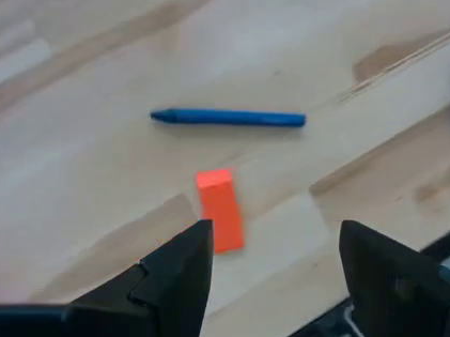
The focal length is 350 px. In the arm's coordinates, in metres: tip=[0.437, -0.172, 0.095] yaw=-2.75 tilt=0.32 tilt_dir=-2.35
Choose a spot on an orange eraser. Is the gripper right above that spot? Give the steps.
Orange eraser: at (214, 181)
Going straight down, the gripper lands at: (218, 172)
Gap right in the picture ≈ -0.003 m
Gap up in the picture ≈ -0.005 m
Picture right, in the arm's axes = (cos(yaw), sin(yaw)) = (cos(-2.75), sin(-2.75)) = (-0.924, -0.382)
Picture up, in the arm's axes = (-sin(yaw), cos(yaw)) = (0.382, -0.924)
Move = gap right × picture right + gap up × picture up = -0.003 × (-0.924, -0.382) + (-0.005) × (0.382, -0.924) = (0.001, 0.006) m
Target = tip + move = (0.437, -0.172) + (0.001, 0.006) = (0.438, -0.166) m
Distance to move = √(0.001² + 0.006²) = 0.006 m
Lined up (within 0.02 m)? 0.006 < 0.02, so yes
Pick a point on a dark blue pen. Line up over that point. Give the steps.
Dark blue pen: at (171, 116)
Going straight down, the gripper lands at: (218, 172)
Gap right in the picture ≈ -0.026 m
Gap up in the picture ≈ 0.034 m
Picture right, in the arm's axes = (cos(yaw), sin(yaw)) = (cos(-2.75), sin(-2.75)) = (-0.924, -0.382)
Picture up, in the arm's axes = (-sin(yaw), cos(yaw)) = (0.382, -0.924)
Move = gap right × picture right + gap up × picture up = -0.026 × (-0.924, -0.382) + 0.034 × (0.382, -0.924) = (0.037, -0.021) m
Target = tip + move = (0.437, -0.172) + (0.037, -0.021) = (0.474, -0.193) m
Distance to move = √(0.037² + (-0.021)²) = 0.043 m
Lined up before the move (within 0.02 m)? 0.043 ≥ 0.02, so no
